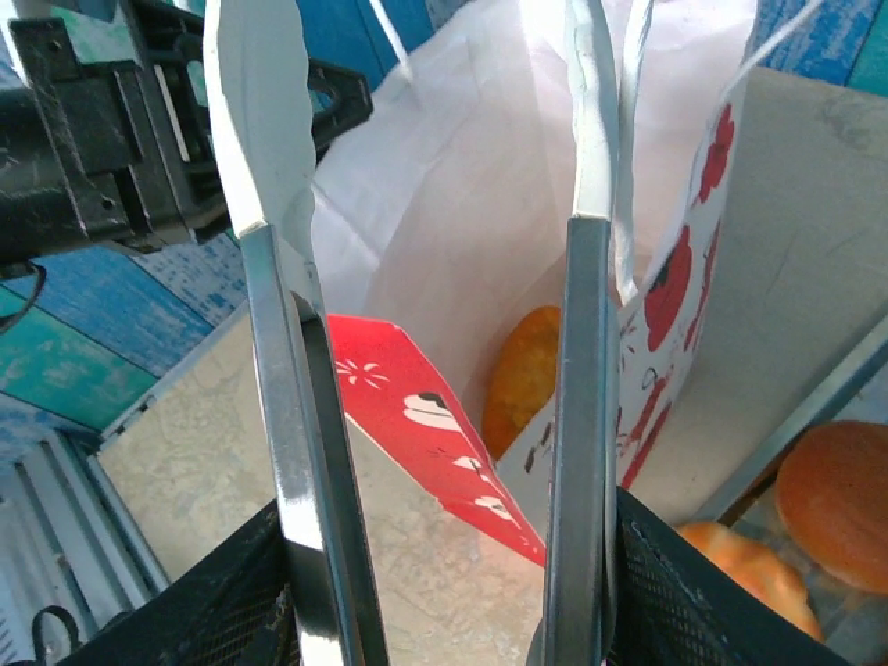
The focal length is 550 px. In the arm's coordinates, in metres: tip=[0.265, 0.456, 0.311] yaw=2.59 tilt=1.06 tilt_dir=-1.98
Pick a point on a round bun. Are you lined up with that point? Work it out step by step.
Round bun: pixel (525, 368)
Spot straight below the gripper: (571, 626)
Offset right in the picture ≈ -0.010 m
Offset up in the picture ≈ 0.157 m
Picture right, in the arm's axes = (cos(yaw), sin(yaw)) = (cos(2.59), sin(2.59)) = (-0.852, 0.524)
Picture up, in the arm's axes = (-sin(yaw), cos(yaw)) = (-0.524, -0.852)
Move = offset right × picture right + offset up × picture up = -0.010 × (-0.852, 0.524) + 0.157 × (-0.524, -0.852) = (-0.074, -0.139) m
Goal = tip + move = (0.265, 0.456) + (-0.074, -0.139) = (0.191, 0.317) m
Length of the move = √((-0.074)² + (-0.139)²) = 0.157 m
Lined up (within 0.02 m)? 0.157 ≥ 0.02, so no
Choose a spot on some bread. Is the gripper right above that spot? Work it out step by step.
Bread: pixel (830, 484)
Spot straight below the gripper: (571, 626)
Offset right in the picture ≈ 0.155 m
Offset up in the picture ≈ 0.066 m
Picture right, in the arm's axes = (cos(yaw), sin(yaw)) = (cos(2.59), sin(2.59)) = (-0.852, 0.524)
Picture up, in the arm's axes = (-sin(yaw), cos(yaw)) = (-0.524, -0.852)
Move = offset right × picture right + offset up × picture up = 0.155 × (-0.852, 0.524) + 0.066 × (-0.524, -0.852) = (-0.167, 0.025) m
Goal = tip + move = (0.265, 0.456) + (-0.167, 0.025) = (0.098, 0.481) m
Length of the move = √((-0.167)² + 0.025²) = 0.169 m
Lined up (within 0.02 m)? 0.169 ≥ 0.02, so no
